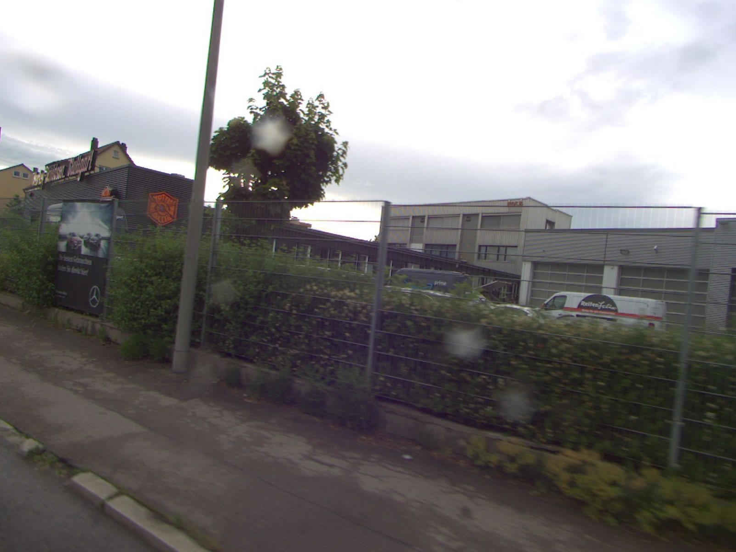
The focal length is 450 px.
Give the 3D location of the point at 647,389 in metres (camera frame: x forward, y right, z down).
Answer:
(3.38, 2.07, 0.81)

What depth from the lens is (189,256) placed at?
5516 millimetres

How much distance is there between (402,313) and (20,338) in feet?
18.4

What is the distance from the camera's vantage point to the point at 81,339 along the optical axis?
6.67 m

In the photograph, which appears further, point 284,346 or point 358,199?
point 284,346

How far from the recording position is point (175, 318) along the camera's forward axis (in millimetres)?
6033

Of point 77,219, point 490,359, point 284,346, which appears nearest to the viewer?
point 490,359

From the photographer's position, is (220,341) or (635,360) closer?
(635,360)

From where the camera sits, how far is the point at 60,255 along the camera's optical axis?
8.01m

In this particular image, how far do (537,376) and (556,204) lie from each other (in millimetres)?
1350

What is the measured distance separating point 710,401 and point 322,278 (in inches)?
137

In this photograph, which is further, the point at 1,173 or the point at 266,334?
the point at 1,173

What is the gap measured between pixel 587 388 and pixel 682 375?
2.06 feet

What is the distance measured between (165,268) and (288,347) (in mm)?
2475

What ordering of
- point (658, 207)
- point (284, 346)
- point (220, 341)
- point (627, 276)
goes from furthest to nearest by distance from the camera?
point (627, 276), point (220, 341), point (284, 346), point (658, 207)

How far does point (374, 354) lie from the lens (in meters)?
4.50

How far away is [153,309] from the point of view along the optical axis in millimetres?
5965

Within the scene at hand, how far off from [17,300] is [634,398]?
10.3m

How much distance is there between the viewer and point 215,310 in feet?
19.3

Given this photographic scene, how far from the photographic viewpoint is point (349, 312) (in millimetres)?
4766

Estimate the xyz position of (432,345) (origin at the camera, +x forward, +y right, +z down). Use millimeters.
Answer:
(4246, 604, 629)

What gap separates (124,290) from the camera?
6.28 meters

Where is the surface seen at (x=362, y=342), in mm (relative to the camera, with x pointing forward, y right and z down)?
(4787, -63, 679)
